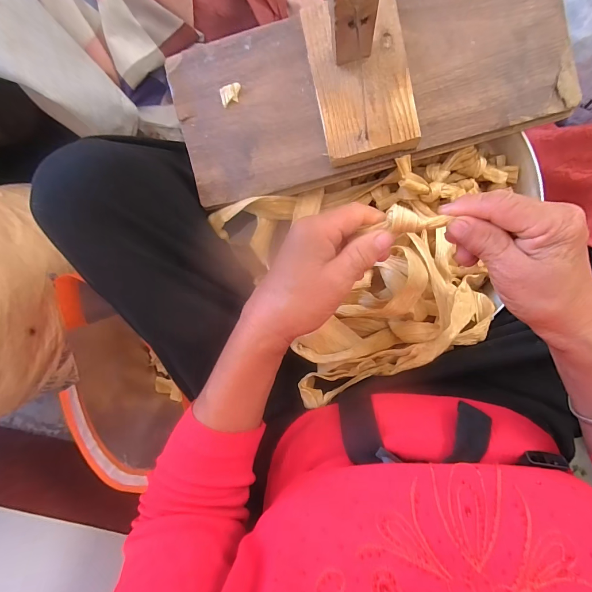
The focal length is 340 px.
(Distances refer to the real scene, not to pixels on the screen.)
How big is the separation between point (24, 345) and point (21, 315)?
3.8 centimetres

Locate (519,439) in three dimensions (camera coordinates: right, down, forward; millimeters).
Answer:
(189, 121, 261)

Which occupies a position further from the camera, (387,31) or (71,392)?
(71,392)

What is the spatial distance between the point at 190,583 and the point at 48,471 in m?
0.670

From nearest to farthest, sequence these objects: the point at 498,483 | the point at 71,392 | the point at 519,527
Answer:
the point at 519,527
the point at 498,483
the point at 71,392

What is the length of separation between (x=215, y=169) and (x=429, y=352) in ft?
0.939

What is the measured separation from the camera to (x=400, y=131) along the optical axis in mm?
324

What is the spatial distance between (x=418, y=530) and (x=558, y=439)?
23.9 centimetres

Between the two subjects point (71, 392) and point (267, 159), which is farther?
point (71, 392)

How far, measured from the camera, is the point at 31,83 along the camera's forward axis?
49.5cm

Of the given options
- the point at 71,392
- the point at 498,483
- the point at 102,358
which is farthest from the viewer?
the point at 102,358

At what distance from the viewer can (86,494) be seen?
693 mm

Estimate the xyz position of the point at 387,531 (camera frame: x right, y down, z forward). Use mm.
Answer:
(59, 149, 203)

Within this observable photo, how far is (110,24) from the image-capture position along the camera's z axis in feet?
1.789

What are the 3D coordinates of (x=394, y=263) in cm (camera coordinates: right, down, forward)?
(10.2, -3.2, 33.8)

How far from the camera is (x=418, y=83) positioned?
0.336 metres

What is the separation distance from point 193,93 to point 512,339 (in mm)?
406

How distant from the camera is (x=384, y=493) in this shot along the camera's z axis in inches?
8.72

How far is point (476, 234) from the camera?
22.9 cm

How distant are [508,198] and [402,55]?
20.0 cm

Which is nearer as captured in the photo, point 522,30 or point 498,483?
point 498,483

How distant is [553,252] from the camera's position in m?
0.200

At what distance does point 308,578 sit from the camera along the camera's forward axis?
189 millimetres
